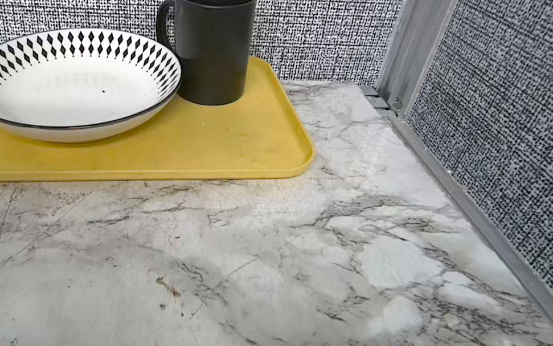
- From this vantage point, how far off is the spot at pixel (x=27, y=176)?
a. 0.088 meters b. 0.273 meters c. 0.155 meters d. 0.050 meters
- b. 0.273 meters
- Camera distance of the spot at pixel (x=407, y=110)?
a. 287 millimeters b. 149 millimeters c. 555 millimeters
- c. 555 millimeters
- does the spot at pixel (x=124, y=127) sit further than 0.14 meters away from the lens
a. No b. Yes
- b. Yes
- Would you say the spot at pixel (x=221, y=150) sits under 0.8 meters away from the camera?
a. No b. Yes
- b. Yes
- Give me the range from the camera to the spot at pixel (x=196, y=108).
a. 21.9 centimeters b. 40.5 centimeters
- b. 40.5 centimeters
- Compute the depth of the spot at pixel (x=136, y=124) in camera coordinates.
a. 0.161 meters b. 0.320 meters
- b. 0.320 meters
